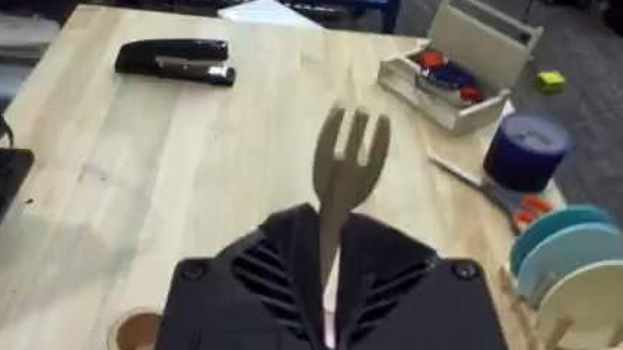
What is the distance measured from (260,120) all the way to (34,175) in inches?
11.98

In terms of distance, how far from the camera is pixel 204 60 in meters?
0.820

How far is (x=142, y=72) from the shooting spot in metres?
0.834

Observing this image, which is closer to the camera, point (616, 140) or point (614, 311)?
point (614, 311)

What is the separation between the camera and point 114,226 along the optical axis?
1.969 feet

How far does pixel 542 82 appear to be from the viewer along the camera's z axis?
8.778ft

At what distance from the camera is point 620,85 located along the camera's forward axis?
2.822 metres

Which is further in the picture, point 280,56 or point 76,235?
point 280,56

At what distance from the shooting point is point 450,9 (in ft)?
2.879

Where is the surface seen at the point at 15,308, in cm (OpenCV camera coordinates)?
(-28.2, 12.7, 51.0)

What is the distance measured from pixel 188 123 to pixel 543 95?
2.338 meters

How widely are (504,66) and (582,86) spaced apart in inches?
89.02

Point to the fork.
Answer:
[347,180]

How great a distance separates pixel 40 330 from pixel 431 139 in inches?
22.03

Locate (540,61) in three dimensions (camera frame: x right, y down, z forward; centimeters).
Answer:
(126.2, -62.3, 293.9)

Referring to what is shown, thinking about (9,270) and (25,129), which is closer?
(9,270)

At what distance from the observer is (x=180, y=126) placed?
756 mm

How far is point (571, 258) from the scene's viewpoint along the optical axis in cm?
51.3
